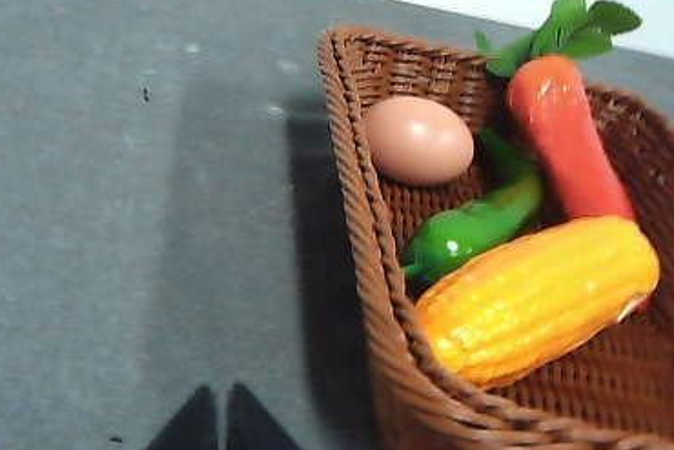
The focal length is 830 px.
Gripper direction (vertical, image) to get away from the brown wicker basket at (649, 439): up.
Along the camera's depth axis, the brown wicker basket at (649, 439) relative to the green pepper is closer.
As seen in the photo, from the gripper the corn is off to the right.
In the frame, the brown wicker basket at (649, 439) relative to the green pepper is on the right.
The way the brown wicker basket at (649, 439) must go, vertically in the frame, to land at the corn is up.
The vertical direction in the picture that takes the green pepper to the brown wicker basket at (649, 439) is down.
